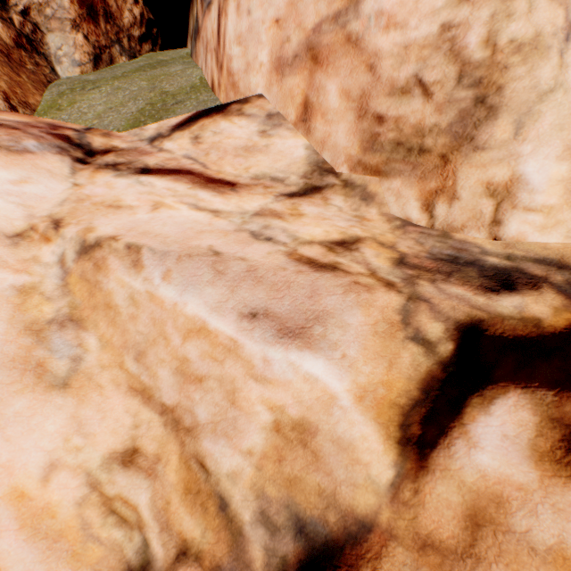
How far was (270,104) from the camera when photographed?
5.41 metres

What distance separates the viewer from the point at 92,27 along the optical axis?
9.33 metres

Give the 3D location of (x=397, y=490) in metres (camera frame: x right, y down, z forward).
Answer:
(0.74, 1.34, 1.88)

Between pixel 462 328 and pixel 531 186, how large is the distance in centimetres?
166

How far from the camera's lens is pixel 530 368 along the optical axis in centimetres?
217

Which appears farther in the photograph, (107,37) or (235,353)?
(107,37)

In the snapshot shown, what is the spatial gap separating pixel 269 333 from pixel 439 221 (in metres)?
2.35

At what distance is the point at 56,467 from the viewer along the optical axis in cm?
254

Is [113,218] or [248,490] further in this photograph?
[113,218]

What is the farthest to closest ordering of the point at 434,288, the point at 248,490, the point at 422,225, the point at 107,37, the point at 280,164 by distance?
the point at 107,37 → the point at 280,164 → the point at 422,225 → the point at 434,288 → the point at 248,490

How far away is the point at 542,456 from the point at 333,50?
5.11 m

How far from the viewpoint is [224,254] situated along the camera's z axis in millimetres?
3061

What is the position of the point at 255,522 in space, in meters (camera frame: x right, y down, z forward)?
(-0.22, 1.73, 2.08)

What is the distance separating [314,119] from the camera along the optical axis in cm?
461

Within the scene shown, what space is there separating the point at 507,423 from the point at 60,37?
14.1 metres

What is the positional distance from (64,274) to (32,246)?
0.60m

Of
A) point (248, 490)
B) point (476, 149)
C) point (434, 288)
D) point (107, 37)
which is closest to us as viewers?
point (248, 490)

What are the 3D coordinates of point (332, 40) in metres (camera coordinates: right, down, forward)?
(0.67, -3.52, 4.10)

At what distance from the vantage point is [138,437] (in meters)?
2.78

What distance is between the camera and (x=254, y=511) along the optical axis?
6.98 feet

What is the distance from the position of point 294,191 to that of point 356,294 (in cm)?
231

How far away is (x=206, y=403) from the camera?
2811 millimetres
